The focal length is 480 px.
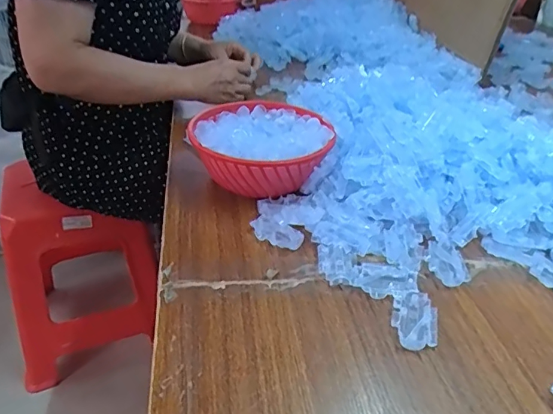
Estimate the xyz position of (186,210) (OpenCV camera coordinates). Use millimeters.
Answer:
(-120, 4, 635)

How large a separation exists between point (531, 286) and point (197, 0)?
1.453 meters

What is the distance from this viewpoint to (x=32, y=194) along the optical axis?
1.036 meters

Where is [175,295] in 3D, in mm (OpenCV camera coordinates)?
(-107, 93, 502)

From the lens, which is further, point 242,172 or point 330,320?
point 242,172

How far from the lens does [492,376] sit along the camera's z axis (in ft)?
1.412

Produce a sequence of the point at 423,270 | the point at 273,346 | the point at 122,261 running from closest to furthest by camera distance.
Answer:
the point at 273,346, the point at 423,270, the point at 122,261

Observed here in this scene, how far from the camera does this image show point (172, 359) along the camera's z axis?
433 mm

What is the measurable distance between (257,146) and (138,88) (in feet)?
1.348

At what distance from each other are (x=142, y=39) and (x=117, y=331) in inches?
26.77

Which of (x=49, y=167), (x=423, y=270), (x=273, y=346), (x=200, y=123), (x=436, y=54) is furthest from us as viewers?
(x=436, y=54)

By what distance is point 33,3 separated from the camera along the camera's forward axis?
30.15 inches

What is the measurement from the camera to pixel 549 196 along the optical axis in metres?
0.603

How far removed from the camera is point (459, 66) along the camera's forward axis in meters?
1.037

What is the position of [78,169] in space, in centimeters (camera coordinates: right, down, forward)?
(-38.8, -7.4, 93.5)

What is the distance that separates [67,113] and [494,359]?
808 millimetres

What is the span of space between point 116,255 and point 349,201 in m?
1.002

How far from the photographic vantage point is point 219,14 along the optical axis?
1.610 metres

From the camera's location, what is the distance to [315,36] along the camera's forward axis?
122.8 centimetres

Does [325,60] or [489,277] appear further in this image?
[325,60]

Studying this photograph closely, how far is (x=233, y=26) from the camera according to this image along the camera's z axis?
146.4 cm

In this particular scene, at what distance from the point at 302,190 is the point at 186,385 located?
12.78 inches

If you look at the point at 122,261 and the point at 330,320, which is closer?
the point at 330,320
